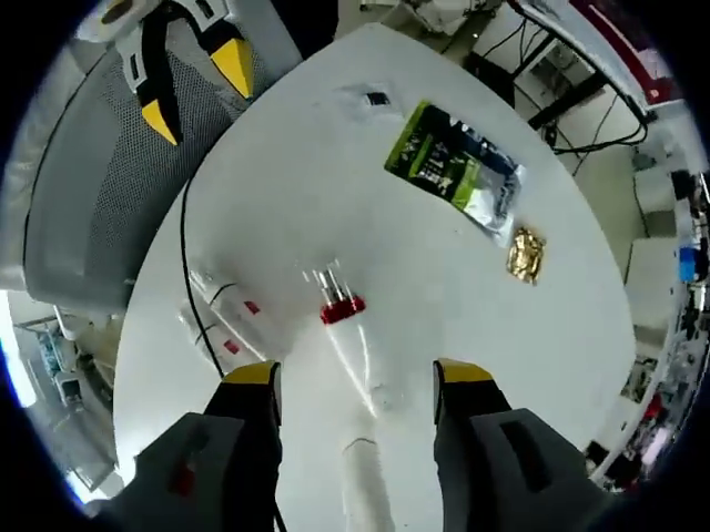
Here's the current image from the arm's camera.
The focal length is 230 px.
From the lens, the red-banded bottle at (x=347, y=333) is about 18.4 centimeters away.
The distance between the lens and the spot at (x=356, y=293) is 21.8 centimeters.
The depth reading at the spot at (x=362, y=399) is 21.9 centimeters.
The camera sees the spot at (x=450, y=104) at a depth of 22.6 centimeters.
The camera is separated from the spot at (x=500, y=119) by 23.1 centimeters.
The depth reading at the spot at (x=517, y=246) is 23.1 centimeters.
